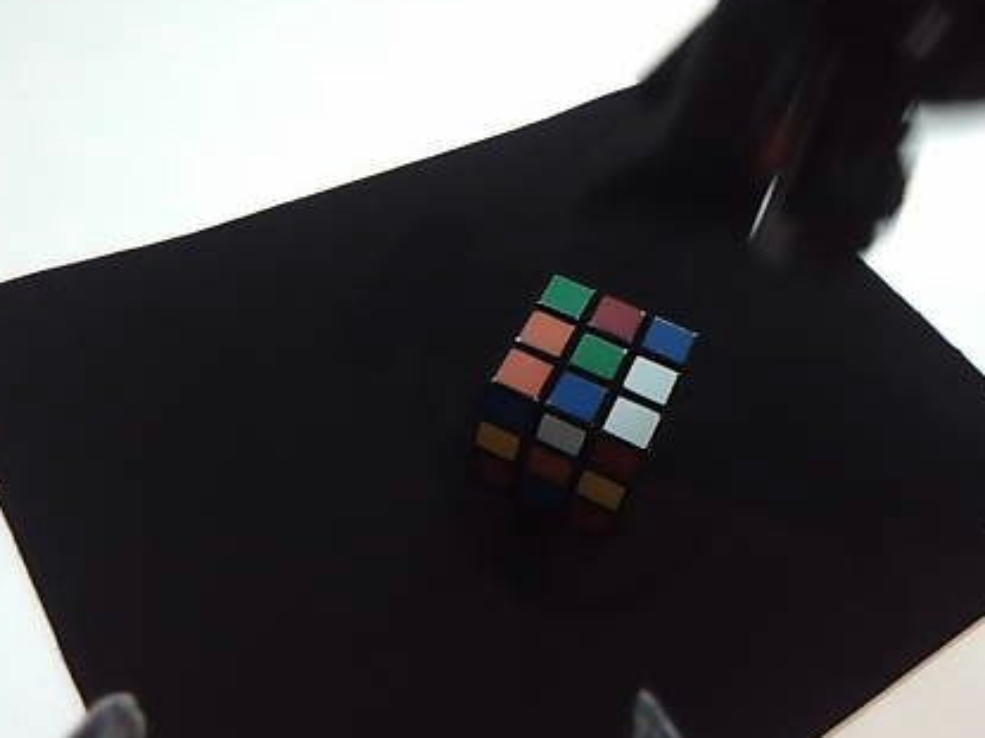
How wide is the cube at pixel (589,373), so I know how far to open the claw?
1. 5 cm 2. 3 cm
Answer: 1.
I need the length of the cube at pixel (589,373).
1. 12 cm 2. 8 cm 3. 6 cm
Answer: 2.
